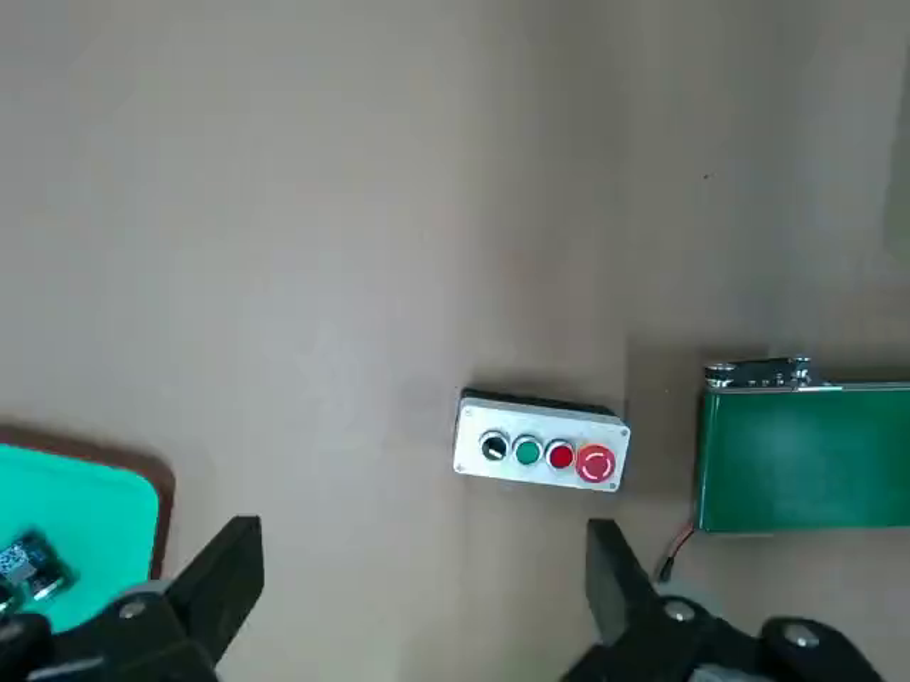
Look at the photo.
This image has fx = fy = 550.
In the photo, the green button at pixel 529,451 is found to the right of the gripper.
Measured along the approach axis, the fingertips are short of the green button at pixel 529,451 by 37.6cm.
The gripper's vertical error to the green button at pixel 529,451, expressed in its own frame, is 9.7cm down.
